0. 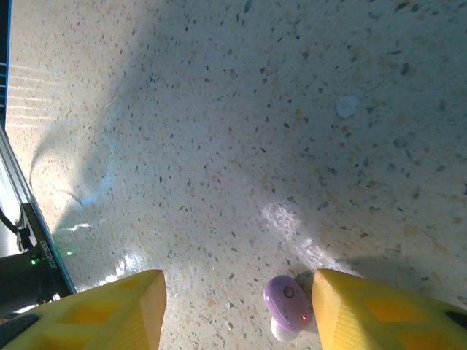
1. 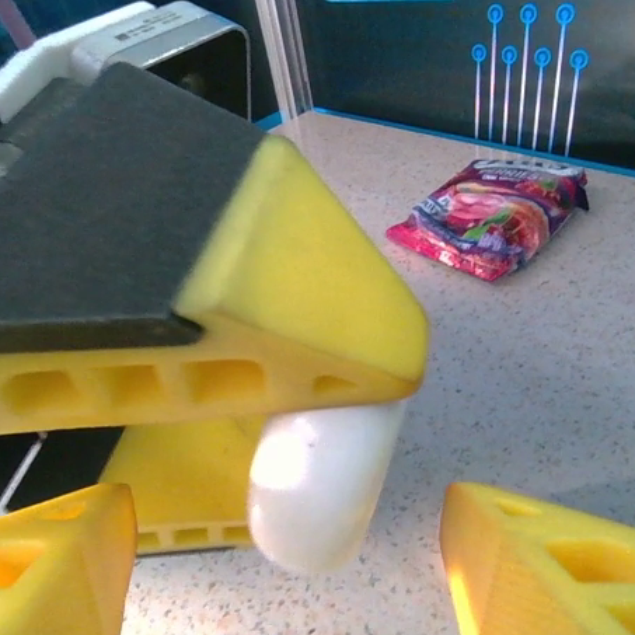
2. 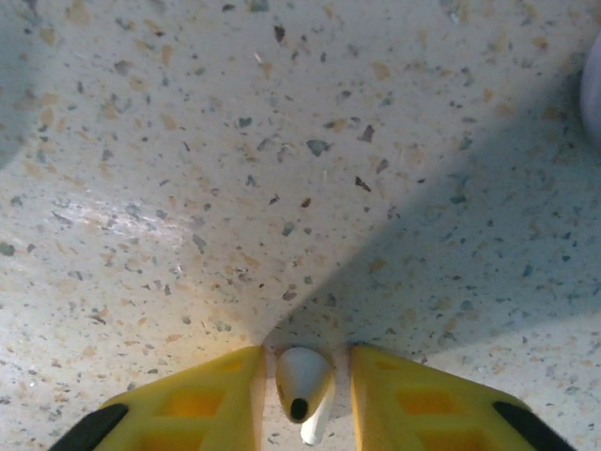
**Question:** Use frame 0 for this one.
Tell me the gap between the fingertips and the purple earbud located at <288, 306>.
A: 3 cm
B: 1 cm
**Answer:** A

